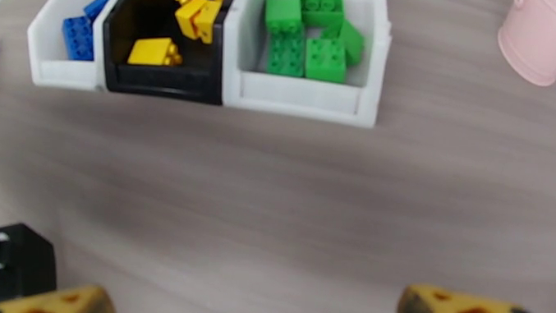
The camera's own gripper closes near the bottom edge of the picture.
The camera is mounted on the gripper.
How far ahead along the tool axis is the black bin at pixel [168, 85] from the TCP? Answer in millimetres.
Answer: 216
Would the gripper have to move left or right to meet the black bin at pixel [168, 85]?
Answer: left
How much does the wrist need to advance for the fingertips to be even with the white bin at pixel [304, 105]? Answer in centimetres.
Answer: 18.2
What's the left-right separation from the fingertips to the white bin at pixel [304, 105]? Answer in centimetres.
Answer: 3.2 right
